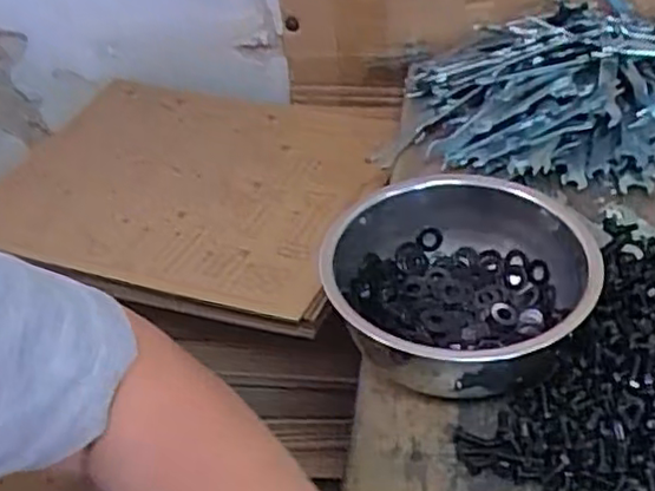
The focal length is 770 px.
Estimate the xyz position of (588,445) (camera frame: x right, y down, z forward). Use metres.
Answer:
(0.146, 0.112, 0.424)

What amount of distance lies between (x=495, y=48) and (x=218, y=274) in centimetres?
33.7

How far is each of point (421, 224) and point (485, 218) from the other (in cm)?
4.6

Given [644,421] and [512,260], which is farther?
[512,260]

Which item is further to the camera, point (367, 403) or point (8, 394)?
point (367, 403)

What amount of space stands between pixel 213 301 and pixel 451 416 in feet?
0.77

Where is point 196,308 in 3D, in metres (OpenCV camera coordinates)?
(-0.108, 0.052, 0.637)

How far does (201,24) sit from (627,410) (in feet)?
2.06

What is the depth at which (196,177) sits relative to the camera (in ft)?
2.49

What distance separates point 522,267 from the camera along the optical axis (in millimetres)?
542

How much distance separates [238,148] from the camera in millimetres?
801

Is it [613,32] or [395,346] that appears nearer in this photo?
[395,346]

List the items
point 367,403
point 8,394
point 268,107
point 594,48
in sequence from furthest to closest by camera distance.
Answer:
point 268,107 → point 594,48 → point 367,403 → point 8,394

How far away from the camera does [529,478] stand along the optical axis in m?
0.43

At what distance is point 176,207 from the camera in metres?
0.73

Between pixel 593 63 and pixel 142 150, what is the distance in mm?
455

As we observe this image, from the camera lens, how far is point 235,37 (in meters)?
0.86

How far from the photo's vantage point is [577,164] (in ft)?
2.12

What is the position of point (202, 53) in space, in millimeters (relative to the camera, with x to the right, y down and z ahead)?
(-143, -220, 885)

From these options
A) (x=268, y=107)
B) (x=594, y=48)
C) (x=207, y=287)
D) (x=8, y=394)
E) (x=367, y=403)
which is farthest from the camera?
(x=268, y=107)

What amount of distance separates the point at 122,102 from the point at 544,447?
2.070ft

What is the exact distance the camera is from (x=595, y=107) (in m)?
0.66

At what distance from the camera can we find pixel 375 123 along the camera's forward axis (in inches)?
32.76
